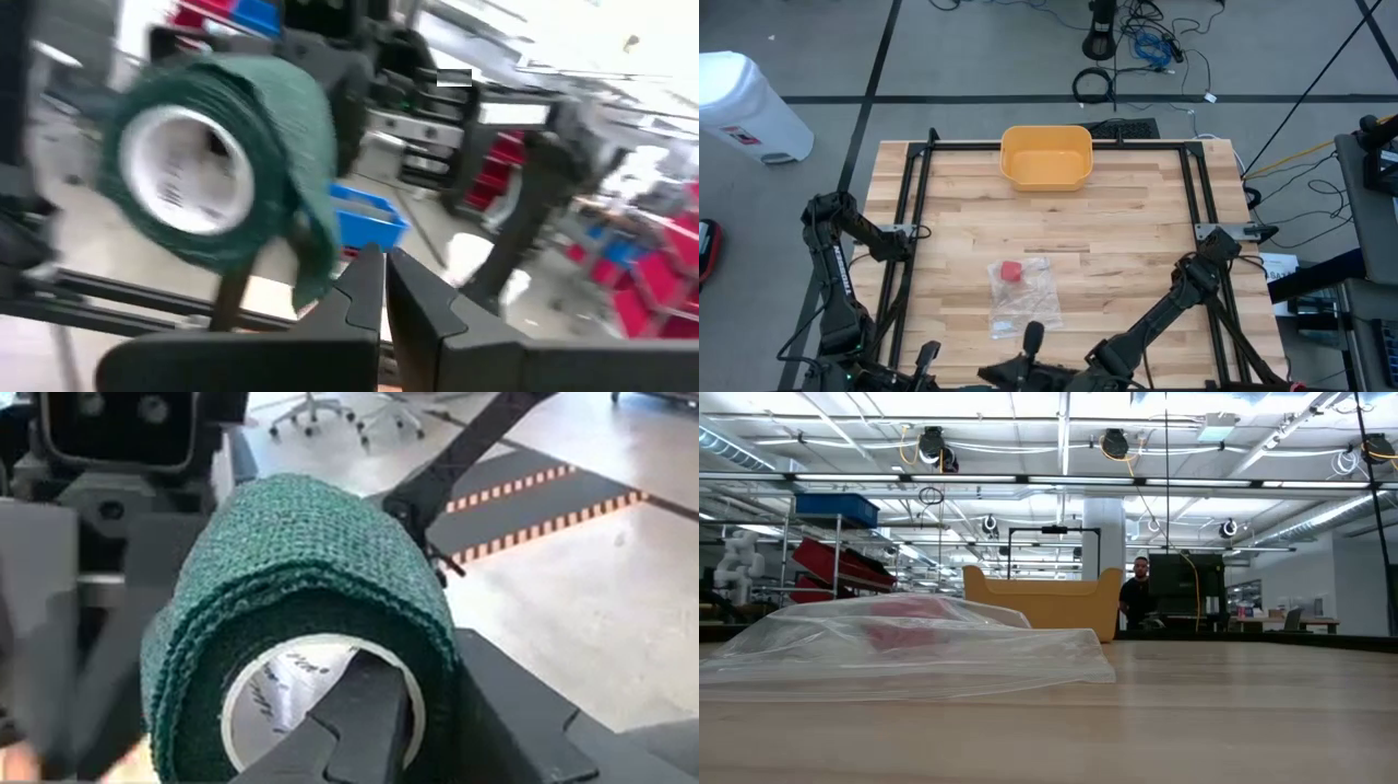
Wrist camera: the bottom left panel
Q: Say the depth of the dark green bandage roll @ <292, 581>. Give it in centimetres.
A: 9.4 centimetres
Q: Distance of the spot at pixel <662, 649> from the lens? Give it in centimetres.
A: 189.6 centimetres
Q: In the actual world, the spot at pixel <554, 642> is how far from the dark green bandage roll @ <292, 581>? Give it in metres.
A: 2.060 metres
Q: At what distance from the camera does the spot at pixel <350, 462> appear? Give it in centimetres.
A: 386.3 centimetres
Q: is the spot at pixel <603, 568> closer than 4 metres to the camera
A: Yes
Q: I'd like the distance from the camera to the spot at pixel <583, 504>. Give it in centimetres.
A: 282.8 centimetres
